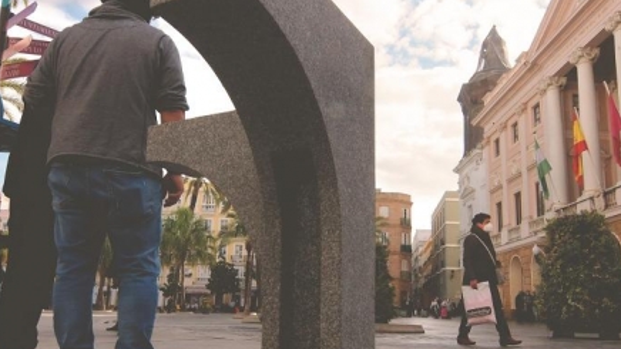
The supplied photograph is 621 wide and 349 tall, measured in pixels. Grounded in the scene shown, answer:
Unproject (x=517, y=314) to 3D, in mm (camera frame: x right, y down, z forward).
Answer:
(10121, 6818, 27129)

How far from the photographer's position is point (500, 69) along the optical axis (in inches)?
2191

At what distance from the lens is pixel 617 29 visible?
72.7 feet

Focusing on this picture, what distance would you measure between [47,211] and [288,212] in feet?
5.70

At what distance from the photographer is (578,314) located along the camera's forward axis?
10.1 metres

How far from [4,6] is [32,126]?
549 cm

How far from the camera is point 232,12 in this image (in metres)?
1.41

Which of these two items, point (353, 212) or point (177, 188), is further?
point (177, 188)

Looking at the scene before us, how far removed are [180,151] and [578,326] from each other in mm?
10317

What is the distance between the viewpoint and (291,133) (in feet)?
5.62

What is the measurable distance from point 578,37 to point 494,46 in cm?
3331

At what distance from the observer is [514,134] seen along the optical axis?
33.8m

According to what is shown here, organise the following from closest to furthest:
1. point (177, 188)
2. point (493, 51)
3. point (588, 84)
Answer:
point (177, 188) < point (588, 84) < point (493, 51)

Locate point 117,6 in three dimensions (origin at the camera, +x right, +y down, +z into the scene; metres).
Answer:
(-0.94, -0.82, 2.86)

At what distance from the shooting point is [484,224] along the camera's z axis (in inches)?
308

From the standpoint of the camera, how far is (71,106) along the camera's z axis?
2.54 m

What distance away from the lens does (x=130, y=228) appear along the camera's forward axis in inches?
99.1

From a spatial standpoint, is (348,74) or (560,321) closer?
(348,74)

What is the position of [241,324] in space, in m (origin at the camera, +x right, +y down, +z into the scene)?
(-2.21, 4.81, 18.09)

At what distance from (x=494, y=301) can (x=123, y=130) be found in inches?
247

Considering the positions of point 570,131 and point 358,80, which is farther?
point 570,131

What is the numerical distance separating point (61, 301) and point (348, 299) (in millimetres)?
1465

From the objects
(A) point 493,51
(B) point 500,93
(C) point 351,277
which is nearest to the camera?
(C) point 351,277
